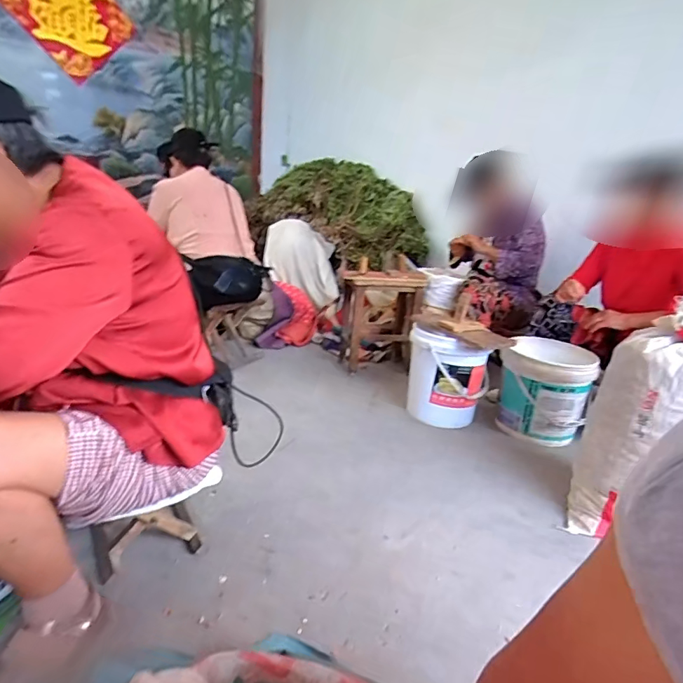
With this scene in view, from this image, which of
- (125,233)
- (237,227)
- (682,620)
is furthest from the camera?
(237,227)

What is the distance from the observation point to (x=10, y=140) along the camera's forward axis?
0.669 meters

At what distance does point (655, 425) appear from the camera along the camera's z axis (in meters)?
1.002

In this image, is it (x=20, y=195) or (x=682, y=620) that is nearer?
(x=682, y=620)

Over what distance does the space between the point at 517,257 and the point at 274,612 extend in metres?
1.623

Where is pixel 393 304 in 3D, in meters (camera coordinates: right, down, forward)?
(0.273, -0.195, 2.405)

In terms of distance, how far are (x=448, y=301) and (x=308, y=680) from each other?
1.714m

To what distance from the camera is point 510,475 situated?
135.6 cm

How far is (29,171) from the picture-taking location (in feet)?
2.278

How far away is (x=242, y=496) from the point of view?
3.776 ft

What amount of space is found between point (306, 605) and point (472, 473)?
0.661 meters

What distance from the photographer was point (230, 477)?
3.957 ft

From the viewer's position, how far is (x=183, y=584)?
898 mm

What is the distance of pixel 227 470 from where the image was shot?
4.027 ft

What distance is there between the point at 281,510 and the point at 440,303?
1222 millimetres

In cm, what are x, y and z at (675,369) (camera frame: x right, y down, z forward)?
(72.4, 6.2, 98.3)

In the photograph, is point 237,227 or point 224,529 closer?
point 224,529

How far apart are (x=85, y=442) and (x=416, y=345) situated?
113.5cm

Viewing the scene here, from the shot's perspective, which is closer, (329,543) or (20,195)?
(20,195)

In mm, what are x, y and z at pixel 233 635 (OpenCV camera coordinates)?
(-190, 516, 796)

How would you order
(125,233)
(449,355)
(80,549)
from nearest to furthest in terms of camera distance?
1. (125,233)
2. (80,549)
3. (449,355)

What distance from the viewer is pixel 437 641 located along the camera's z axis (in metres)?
0.815

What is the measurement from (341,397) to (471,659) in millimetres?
1049
